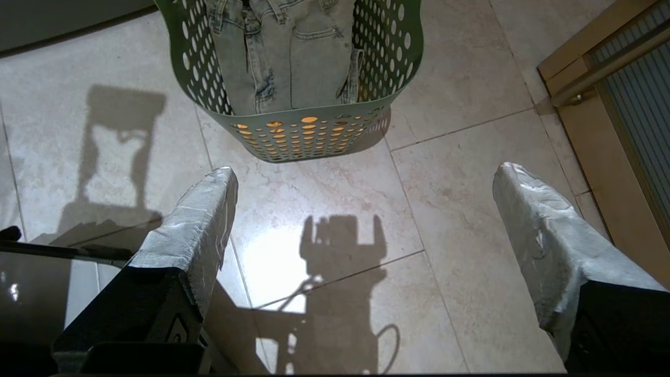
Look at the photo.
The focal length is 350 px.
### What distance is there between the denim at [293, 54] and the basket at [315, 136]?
~0.16m

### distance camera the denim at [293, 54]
~0.56m

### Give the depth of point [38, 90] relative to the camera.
~0.67m

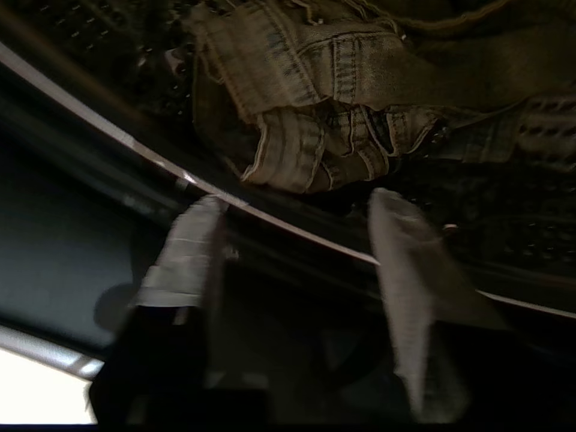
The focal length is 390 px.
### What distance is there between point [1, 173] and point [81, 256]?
~0.03m

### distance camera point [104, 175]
~0.14m

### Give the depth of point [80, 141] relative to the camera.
~0.17m

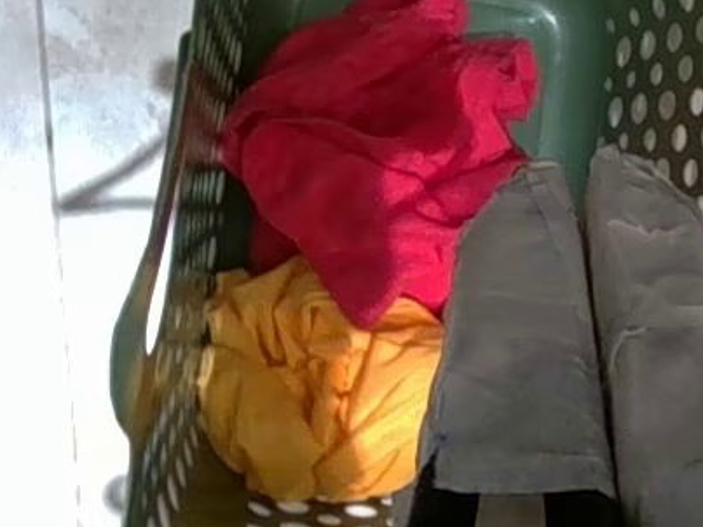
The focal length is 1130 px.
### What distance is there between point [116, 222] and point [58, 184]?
~0.04m

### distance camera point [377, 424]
~0.60m

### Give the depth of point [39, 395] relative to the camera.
~0.70m

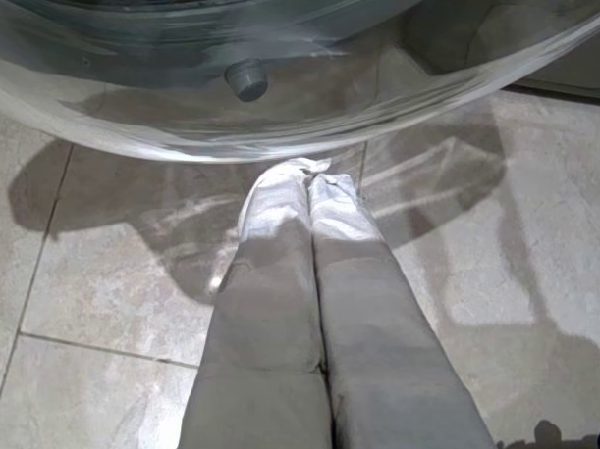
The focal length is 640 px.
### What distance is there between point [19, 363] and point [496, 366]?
~0.52m

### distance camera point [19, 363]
~0.67m

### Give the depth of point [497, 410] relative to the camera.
~0.70m

